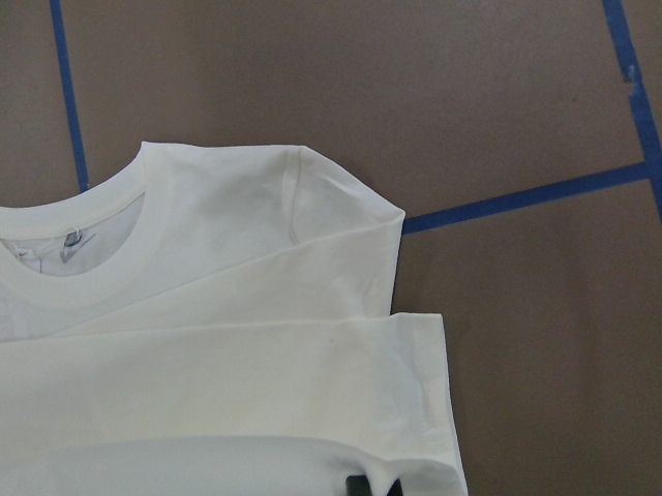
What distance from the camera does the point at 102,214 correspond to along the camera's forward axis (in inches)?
14.84

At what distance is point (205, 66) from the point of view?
14.31 inches

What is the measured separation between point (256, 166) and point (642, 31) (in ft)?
0.849

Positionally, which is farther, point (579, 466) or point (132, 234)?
point (132, 234)

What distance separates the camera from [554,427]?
0.290 metres

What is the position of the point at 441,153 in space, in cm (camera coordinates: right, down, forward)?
(7.2, -6.1, 31.5)

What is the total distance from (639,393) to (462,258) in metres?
0.127

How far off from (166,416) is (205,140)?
209 mm

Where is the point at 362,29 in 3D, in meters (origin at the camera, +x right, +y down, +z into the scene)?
(0.021, -0.151, 0.332)

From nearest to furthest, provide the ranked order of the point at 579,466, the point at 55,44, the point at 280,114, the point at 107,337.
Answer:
the point at 579,466 → the point at 280,114 → the point at 107,337 → the point at 55,44

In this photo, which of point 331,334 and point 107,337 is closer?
point 331,334

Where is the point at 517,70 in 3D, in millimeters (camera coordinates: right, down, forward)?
(118, -112, 304)

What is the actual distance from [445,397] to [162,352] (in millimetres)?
207

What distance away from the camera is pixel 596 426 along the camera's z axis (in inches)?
11.17

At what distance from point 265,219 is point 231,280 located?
5.1cm

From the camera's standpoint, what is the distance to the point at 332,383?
32.3 cm

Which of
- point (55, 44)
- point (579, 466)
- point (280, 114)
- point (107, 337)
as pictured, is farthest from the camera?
point (55, 44)

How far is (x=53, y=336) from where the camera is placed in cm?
38.6

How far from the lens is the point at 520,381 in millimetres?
296

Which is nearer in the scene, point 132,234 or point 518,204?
point 518,204

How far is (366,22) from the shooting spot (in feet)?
1.088

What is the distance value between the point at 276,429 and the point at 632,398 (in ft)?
0.738

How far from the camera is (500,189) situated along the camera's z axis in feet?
0.997
